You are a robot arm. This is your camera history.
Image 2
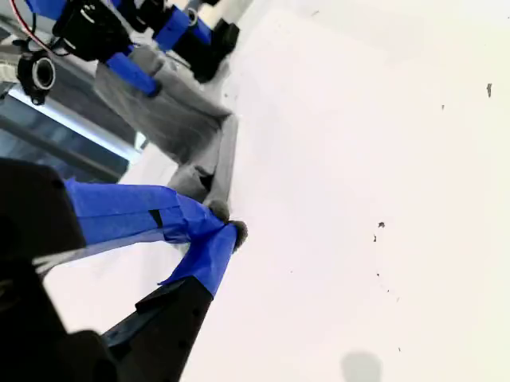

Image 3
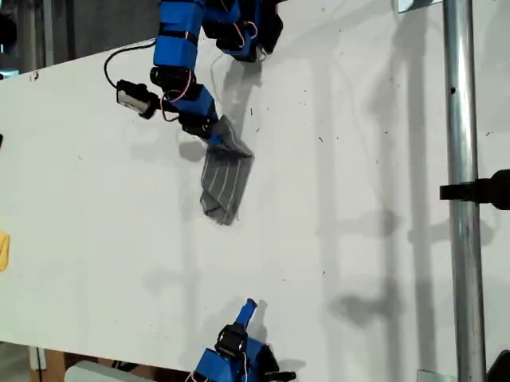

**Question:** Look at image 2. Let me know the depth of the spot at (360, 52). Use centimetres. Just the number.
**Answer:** 30.6

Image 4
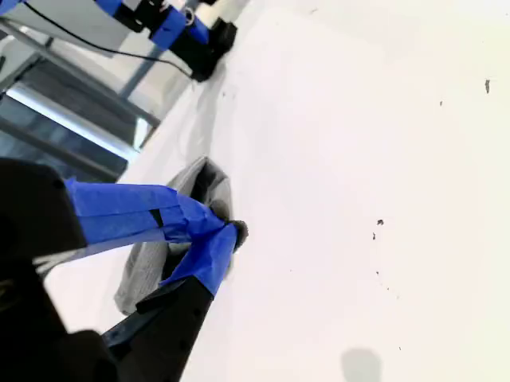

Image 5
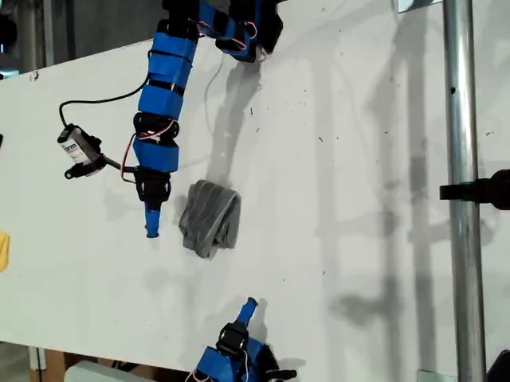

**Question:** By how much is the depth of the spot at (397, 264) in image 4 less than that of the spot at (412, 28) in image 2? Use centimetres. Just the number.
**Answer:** 13.7

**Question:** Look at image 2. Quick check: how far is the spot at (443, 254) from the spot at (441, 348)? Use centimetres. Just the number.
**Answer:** 4.4

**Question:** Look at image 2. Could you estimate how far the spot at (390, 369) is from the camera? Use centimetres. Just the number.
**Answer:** 16.6

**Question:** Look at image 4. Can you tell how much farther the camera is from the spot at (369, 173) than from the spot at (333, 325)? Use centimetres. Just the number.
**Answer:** 2.4

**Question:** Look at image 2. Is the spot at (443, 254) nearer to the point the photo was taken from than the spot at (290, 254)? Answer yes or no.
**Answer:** yes

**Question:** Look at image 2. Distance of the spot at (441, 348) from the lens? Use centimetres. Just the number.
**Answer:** 15.5

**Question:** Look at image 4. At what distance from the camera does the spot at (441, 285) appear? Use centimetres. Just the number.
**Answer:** 12.0

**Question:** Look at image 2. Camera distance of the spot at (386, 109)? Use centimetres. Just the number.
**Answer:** 25.4

